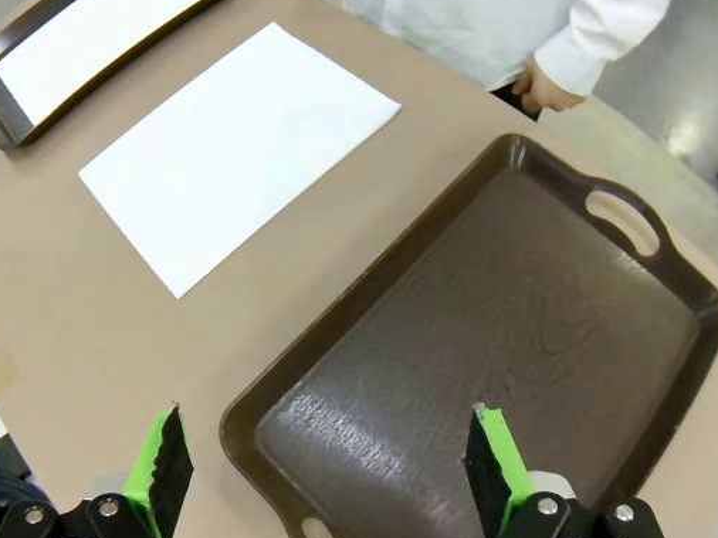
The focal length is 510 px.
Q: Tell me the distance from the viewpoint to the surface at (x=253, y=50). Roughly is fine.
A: 0.56 m
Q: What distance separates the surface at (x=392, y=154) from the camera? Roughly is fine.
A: 0.50 m
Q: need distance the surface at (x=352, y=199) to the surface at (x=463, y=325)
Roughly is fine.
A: 0.16 m
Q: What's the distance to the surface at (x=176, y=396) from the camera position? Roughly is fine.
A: 0.41 m
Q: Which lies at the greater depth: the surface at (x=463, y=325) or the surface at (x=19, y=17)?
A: the surface at (x=19, y=17)
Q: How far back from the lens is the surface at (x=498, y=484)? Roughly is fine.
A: 0.11 m
